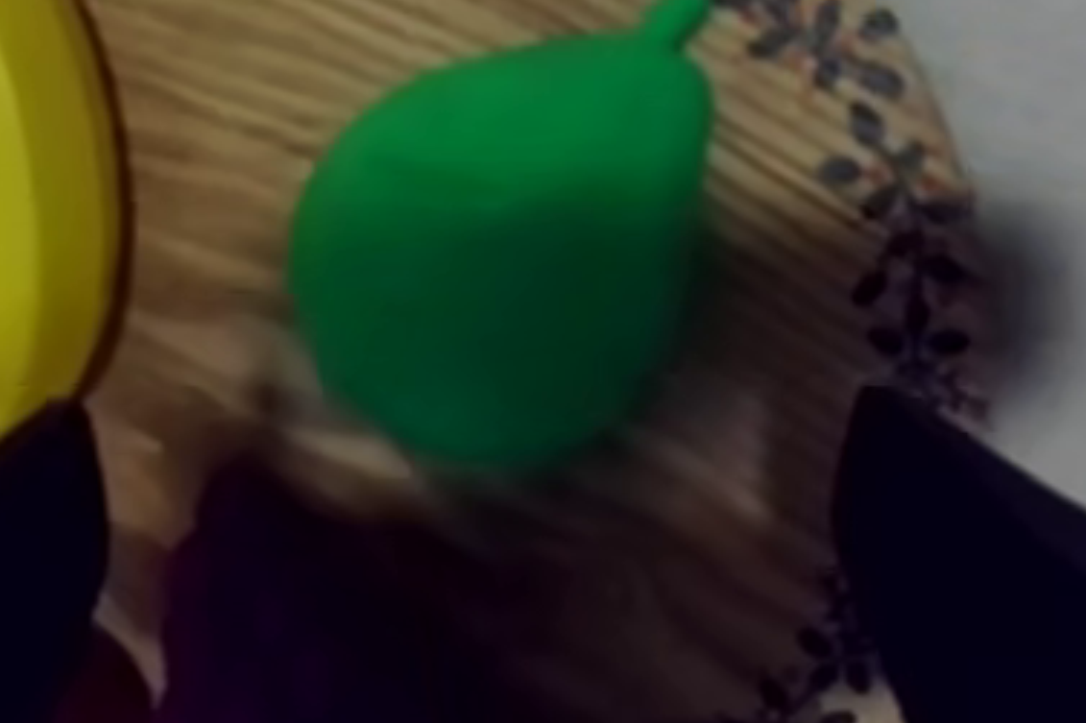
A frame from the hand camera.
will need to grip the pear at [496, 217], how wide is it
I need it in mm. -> Something like 73 mm.
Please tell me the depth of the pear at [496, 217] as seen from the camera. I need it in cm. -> The camera is 18.3 cm from the pear at [496, 217].
